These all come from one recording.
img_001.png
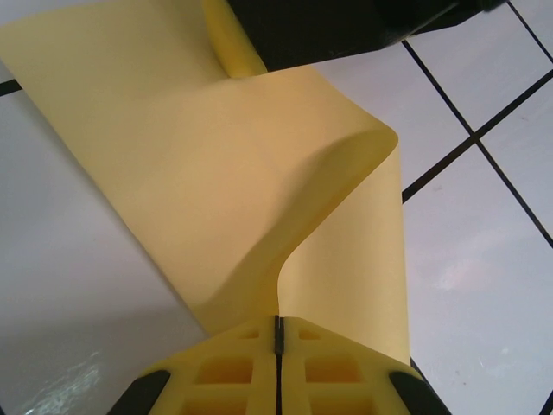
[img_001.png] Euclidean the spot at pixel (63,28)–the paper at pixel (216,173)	0.069 m
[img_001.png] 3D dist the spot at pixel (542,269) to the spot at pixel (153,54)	0.187 m
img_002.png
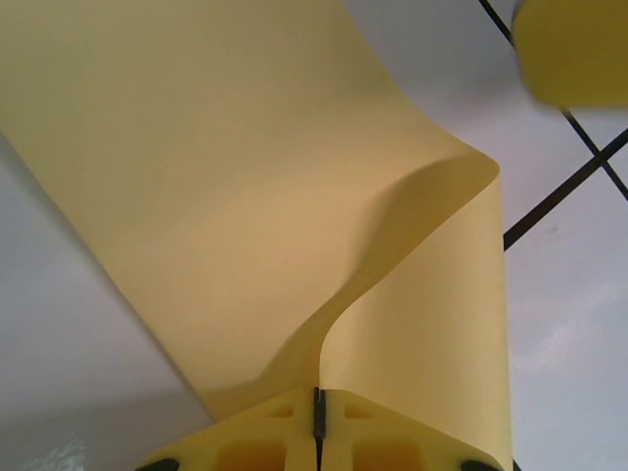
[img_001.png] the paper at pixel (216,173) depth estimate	0.115 m
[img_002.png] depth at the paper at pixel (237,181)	0.107 m
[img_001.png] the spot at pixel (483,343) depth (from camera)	0.132 m
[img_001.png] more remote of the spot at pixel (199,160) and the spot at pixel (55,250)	the spot at pixel (199,160)
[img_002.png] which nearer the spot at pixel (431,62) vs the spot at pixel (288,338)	the spot at pixel (288,338)
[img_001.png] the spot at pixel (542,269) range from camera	0.154 m
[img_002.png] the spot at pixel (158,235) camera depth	0.097 m
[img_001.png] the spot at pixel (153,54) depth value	0.120 m
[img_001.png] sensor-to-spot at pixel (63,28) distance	0.112 m
